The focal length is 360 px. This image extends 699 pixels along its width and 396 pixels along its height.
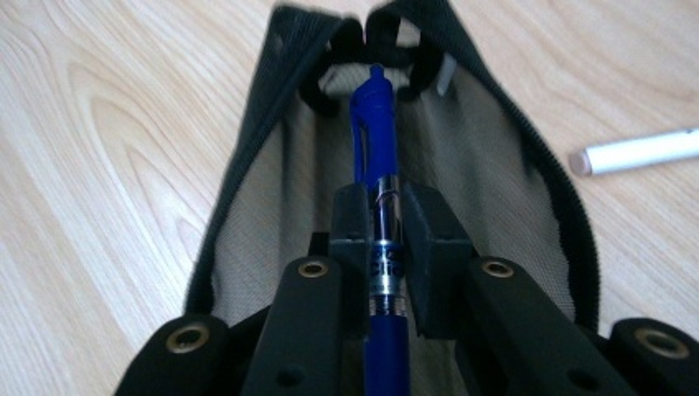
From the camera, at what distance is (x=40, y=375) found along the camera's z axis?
15.3cm

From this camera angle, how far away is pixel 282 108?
0.328 ft

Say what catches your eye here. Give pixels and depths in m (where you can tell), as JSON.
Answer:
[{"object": "blue pen", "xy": [373, 124], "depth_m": 0.124}, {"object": "black pencil case", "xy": [264, 149]}]

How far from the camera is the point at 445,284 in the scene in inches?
3.00

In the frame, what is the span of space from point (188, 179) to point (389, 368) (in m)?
0.133

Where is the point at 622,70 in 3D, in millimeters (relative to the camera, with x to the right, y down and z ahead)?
(136, -63, 177)

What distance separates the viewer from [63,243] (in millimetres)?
169

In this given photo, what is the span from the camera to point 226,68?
0.192 metres

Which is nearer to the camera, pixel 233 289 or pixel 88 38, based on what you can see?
pixel 233 289

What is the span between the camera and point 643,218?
0.508 feet

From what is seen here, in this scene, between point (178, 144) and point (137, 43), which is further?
point (137, 43)

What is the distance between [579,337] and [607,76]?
0.571ft

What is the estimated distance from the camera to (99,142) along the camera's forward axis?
18.4 cm

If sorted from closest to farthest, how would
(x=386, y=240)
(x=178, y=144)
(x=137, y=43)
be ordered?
(x=386, y=240) < (x=178, y=144) < (x=137, y=43)

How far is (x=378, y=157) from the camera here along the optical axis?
11.6 cm

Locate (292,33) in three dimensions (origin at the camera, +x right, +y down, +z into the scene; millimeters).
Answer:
(-19, -54, 118)

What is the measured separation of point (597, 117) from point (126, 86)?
24.2 centimetres

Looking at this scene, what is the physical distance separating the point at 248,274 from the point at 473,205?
0.342 feet
